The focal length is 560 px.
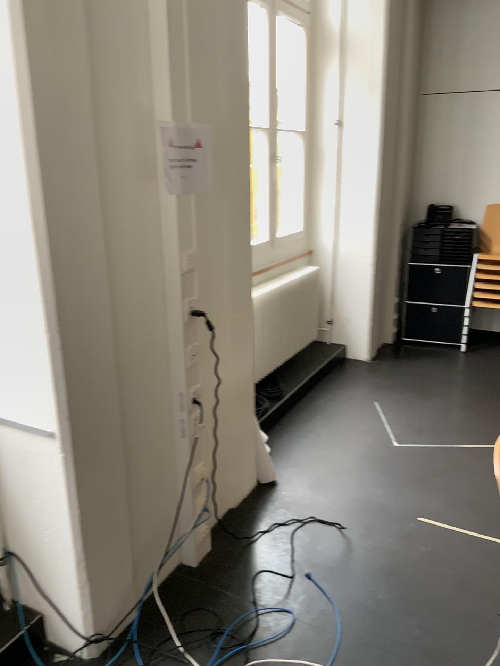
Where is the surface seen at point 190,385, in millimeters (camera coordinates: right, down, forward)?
(-239, 241, 2264)

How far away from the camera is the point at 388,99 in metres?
4.25

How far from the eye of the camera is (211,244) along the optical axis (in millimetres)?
2281

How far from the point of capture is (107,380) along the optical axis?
1797 millimetres

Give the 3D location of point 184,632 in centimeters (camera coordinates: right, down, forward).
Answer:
(-23, 109, 198)

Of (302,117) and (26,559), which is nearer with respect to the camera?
(26,559)

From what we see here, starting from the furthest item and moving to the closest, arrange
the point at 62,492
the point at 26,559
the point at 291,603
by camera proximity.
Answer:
the point at 291,603 → the point at 26,559 → the point at 62,492

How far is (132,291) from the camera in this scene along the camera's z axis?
1.88m

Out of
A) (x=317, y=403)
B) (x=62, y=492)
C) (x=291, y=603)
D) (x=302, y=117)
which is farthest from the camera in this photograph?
(x=302, y=117)

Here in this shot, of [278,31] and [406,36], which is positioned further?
[406,36]

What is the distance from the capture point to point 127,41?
169cm

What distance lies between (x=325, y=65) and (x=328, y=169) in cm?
74

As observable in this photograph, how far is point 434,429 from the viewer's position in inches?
136

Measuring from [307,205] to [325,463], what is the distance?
87.0 inches

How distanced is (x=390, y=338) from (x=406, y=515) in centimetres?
255

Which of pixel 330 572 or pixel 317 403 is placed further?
pixel 317 403

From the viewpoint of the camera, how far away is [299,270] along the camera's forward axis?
4207mm

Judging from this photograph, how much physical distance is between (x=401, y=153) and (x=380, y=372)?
1.93 m

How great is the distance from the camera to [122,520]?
1976 mm

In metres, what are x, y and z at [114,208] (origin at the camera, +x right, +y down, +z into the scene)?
(-0.43, -0.38, 1.78)

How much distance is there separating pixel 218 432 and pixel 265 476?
0.52 meters

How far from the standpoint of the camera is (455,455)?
314cm

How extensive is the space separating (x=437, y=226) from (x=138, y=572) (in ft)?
13.0
